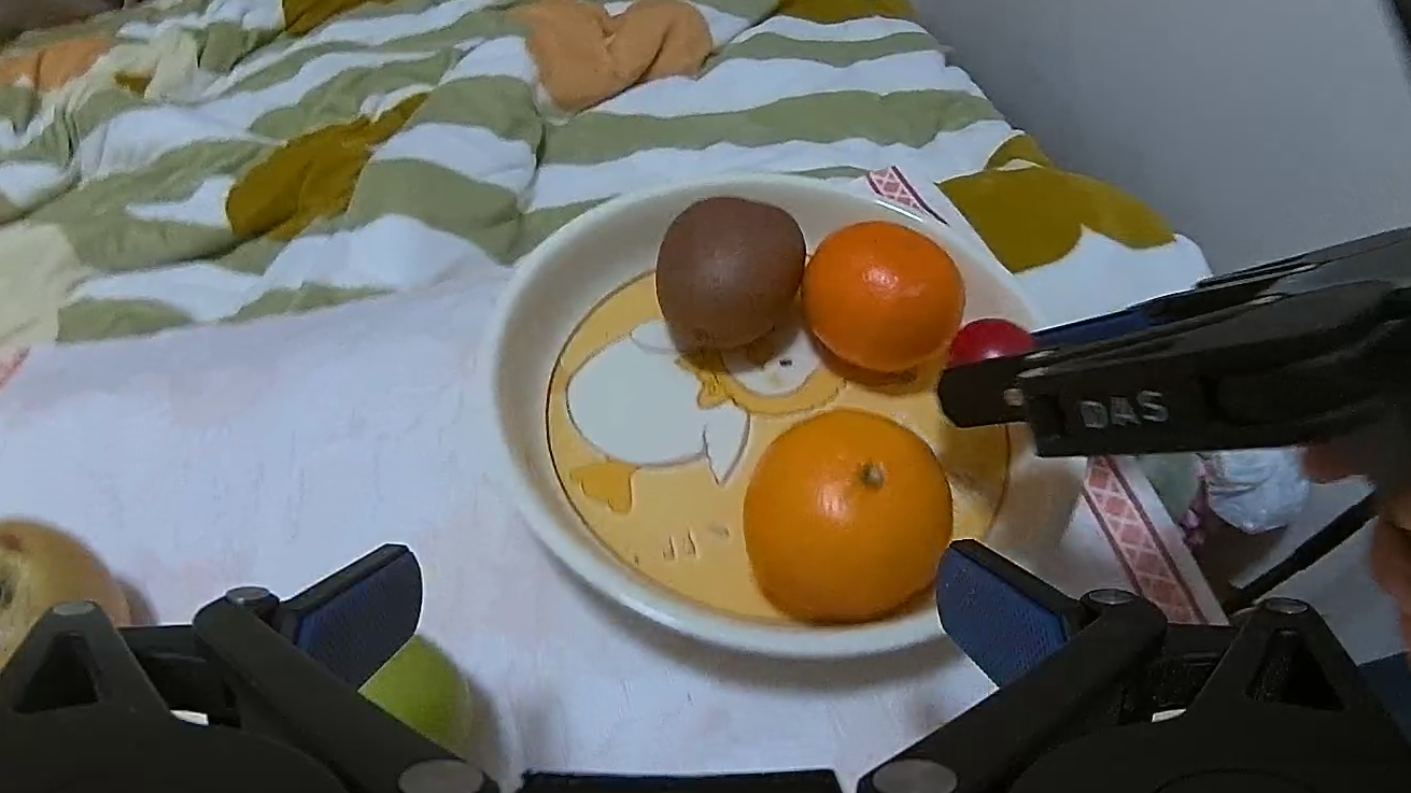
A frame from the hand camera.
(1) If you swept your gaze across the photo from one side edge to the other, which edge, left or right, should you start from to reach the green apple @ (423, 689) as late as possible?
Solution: right
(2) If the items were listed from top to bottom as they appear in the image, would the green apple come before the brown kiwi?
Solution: no
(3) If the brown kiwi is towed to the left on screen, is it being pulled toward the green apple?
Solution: yes
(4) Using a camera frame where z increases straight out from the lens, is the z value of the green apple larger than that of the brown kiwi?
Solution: no
